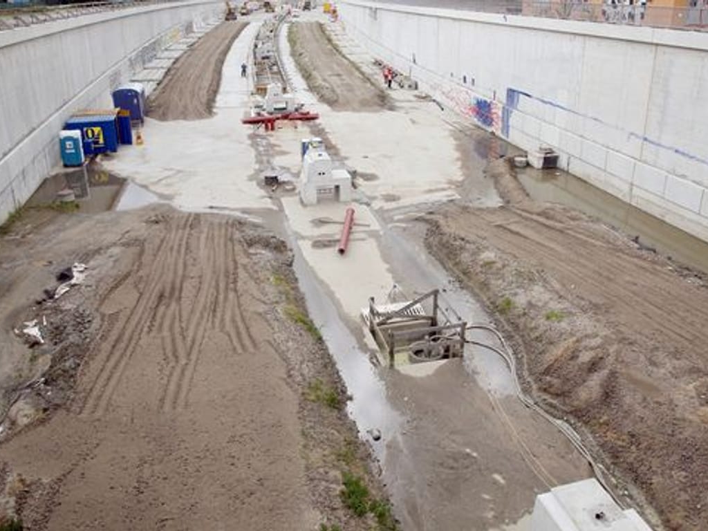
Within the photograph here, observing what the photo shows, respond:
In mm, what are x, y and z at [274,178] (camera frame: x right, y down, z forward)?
(-3119, -3453, 26415)

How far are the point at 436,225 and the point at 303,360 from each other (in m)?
9.48

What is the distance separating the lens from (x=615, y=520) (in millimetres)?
7564

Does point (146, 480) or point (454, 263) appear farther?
point (454, 263)

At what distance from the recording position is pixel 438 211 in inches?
933

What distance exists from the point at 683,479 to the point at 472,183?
17.8m

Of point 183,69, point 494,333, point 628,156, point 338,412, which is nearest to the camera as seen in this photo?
point 338,412

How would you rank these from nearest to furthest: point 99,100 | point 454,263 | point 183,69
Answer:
point 454,263 < point 99,100 < point 183,69

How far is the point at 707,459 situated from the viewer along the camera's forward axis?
434 inches

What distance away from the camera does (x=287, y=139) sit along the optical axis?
34.1 metres

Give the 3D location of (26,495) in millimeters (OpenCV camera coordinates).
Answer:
(-4838, 3399, 9971)

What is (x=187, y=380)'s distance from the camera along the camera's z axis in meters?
13.0

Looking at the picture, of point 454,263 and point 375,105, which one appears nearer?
point 454,263

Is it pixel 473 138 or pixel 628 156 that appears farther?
pixel 473 138

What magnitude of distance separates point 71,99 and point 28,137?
8625 mm

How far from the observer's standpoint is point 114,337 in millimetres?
14667

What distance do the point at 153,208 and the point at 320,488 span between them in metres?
16.4

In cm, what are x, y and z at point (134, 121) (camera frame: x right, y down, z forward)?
(-1194, -784, 3657)

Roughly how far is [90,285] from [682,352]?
14.2 m

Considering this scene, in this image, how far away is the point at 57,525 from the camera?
937cm

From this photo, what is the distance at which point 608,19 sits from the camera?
26511 millimetres

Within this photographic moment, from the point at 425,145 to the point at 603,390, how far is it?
21.5 m

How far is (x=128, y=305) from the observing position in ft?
53.1
